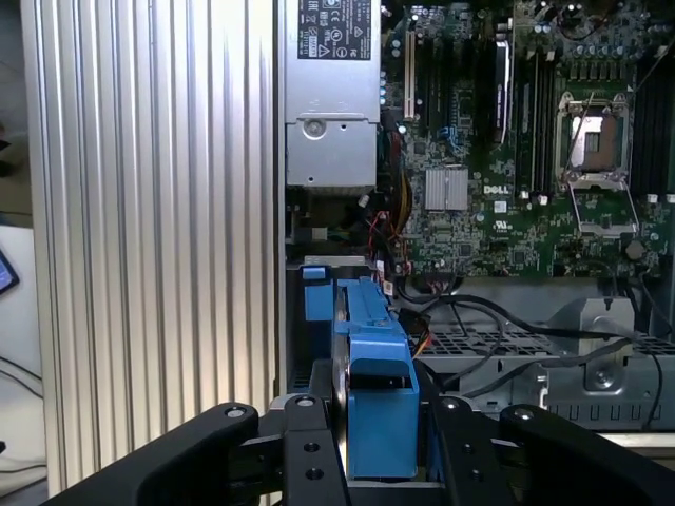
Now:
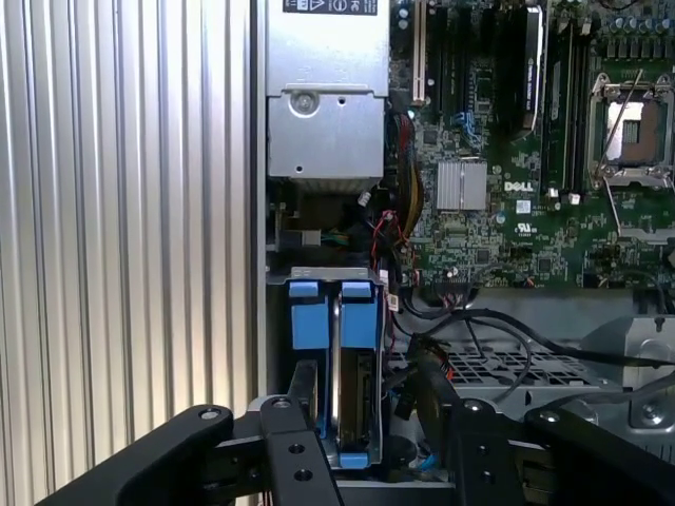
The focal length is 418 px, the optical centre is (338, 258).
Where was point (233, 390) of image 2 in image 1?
[252, 366]
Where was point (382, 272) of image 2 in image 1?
[378, 262]
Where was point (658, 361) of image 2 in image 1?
[607, 333]
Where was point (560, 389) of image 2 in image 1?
[527, 358]
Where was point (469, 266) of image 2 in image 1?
[454, 258]
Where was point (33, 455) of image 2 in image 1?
[82, 422]
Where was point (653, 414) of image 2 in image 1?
[604, 379]
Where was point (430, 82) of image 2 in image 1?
[419, 102]
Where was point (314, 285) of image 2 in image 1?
[322, 269]
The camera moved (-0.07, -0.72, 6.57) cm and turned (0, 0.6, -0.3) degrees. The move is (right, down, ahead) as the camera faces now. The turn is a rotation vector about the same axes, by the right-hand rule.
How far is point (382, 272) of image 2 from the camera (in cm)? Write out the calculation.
In image 1: (378, 262)
Lens distortion: small
Without the rotation = (378, 262) rotated by (0, -0.6, 0.3) degrees = (374, 262)
Shift in y = 262 − 272 = -10 px
Pixels from centre = 262 − 258 = 4 px
Depth = (focal length × move down − pixels from centre × move ahead) / shift = (418 × (-0.72) − 4 × 6.57) / (-10) = (-300.96 − 26.28) / (-10) = -327.24 / (-10) = 32.7 cm
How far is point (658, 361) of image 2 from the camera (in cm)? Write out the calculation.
In image 1: (607, 333)
Lens distortion: small
Without the rotation = (607, 333) rotated by (0, -0.6, 0.3) degrees = (600, 334)
Shift in x = 600 − 658 = -58 px
Pixels from centre = 600 − 338 = 262 px
Depth = (focal length × move right − pixels from centre × move ahead) / shift = (418 × (-0.07) − 262 × 6.57) / (-58) = (-29.26 − 1721.34) / (-58) = -1750.6 / (-58) = 30.2 cm
